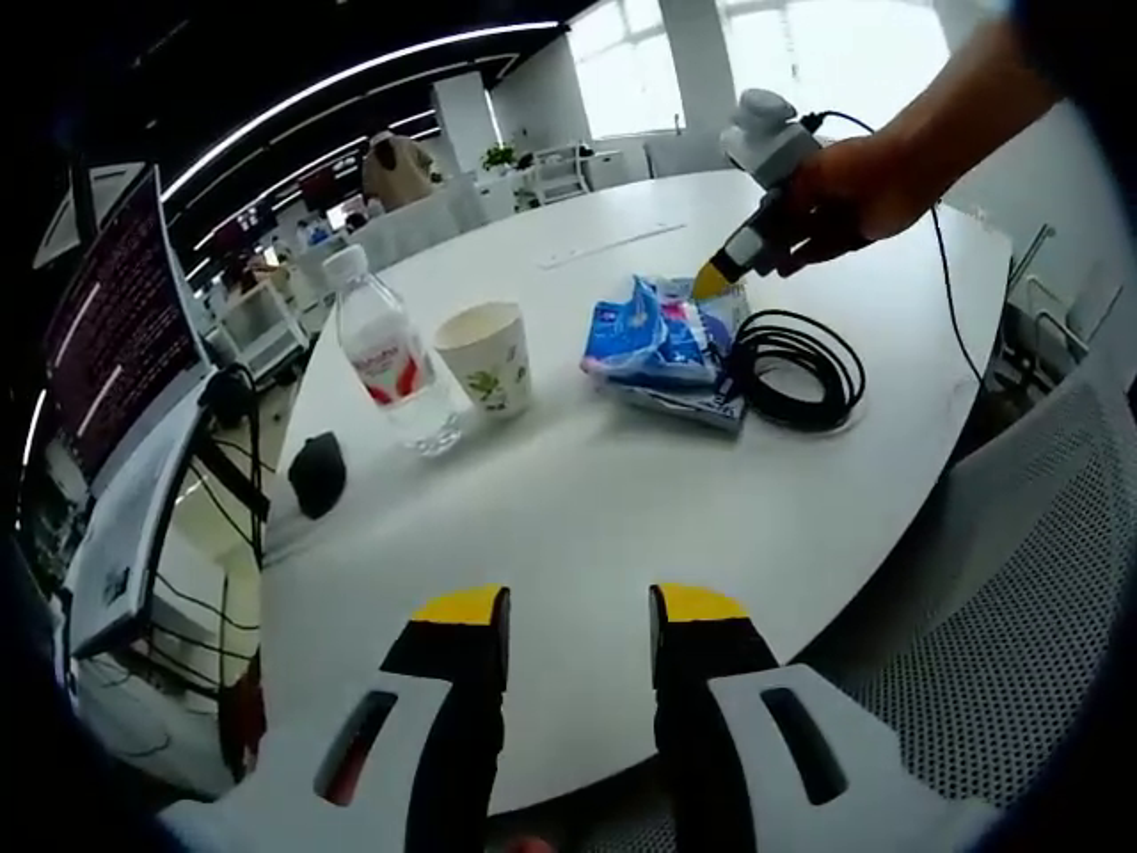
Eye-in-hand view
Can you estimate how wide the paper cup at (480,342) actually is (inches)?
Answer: Close to 2.4in.
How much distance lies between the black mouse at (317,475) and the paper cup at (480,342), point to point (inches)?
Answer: It comes to 7.7in.
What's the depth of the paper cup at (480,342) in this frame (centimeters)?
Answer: I'd estimate 25.1cm.
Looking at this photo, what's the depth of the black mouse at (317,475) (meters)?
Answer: It's roughly 0.274m from the lens.
